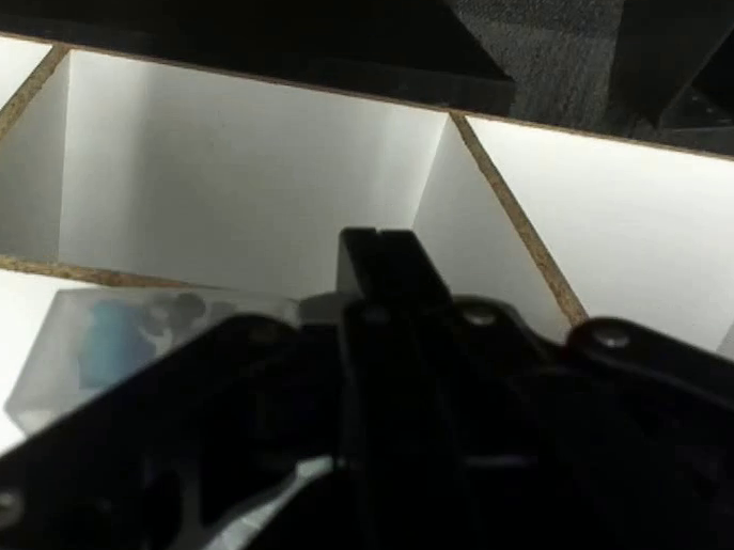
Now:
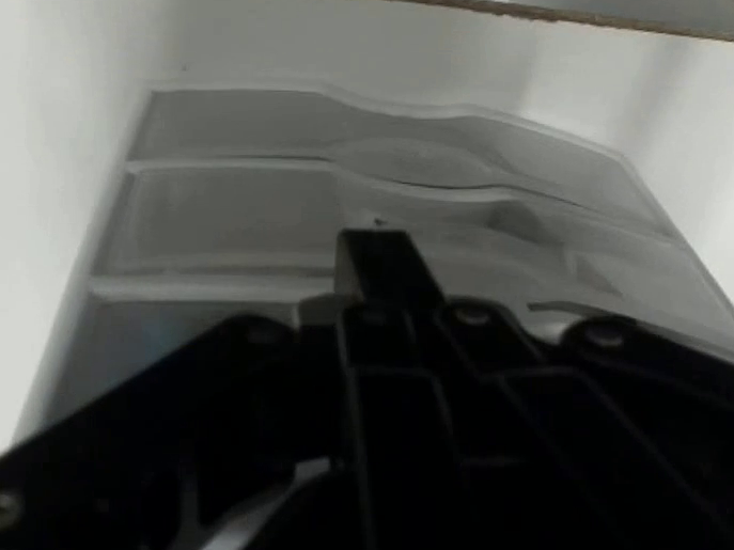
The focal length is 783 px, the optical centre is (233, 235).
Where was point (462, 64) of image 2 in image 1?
hidden
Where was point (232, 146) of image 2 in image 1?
hidden
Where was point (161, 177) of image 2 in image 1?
hidden
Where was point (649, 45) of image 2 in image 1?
hidden
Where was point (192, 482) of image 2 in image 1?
on the gripper
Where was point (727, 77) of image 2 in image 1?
hidden
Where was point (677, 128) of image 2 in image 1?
hidden
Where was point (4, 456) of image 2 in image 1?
on the gripper
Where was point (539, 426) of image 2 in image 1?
on the gripper
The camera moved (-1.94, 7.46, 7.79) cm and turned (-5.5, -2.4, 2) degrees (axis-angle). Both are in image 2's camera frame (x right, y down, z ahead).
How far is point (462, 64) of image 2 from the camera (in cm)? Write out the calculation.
In image 1: hidden, so can't triangulate
Depth by eye ~ 26.5 cm
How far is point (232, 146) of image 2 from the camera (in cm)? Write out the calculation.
In image 1: hidden, so can't triangulate
Depth by eye ~ 23.8 cm
